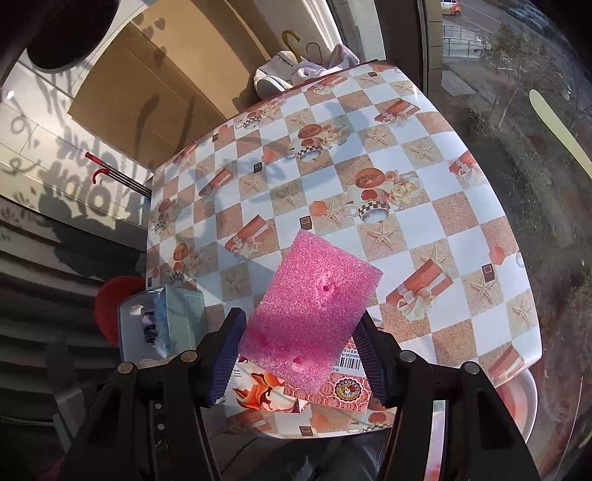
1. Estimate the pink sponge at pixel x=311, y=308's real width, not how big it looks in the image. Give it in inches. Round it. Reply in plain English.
Something like 2 inches.
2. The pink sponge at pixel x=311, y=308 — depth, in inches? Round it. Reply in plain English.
Around 4 inches.
